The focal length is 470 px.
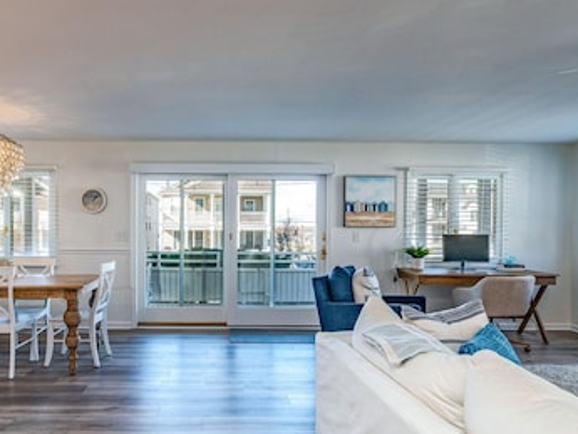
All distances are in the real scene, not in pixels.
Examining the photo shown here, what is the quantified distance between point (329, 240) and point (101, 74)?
11.1 feet

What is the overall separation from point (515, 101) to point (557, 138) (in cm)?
198

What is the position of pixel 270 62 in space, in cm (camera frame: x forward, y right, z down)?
(302, -14, -94)

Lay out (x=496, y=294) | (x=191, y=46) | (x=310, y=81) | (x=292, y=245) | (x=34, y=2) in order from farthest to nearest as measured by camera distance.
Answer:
(x=292, y=245), (x=496, y=294), (x=310, y=81), (x=191, y=46), (x=34, y=2)

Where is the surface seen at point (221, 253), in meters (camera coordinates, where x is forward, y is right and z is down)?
(5.62, -0.84, 0.46)

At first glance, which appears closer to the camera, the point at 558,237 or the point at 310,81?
the point at 310,81

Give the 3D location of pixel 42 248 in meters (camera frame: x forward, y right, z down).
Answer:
(5.14, -2.90, 0.37)

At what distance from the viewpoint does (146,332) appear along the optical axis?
5.04 m

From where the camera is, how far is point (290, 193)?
5767 mm

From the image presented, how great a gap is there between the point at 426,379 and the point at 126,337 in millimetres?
4002

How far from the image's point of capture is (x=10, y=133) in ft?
15.1

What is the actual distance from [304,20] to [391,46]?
62cm

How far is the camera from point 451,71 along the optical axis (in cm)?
336

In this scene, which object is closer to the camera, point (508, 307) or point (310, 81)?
point (310, 81)

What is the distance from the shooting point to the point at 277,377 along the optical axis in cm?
362

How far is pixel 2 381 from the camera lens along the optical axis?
3.21 m

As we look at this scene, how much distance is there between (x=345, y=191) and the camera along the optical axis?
18.9 feet

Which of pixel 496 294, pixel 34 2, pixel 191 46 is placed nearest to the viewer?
pixel 34 2

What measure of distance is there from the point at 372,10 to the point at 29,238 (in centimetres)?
451

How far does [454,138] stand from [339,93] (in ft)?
7.83

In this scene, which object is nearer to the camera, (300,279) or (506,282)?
(506,282)

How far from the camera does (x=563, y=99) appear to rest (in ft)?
13.7

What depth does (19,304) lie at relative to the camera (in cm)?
422
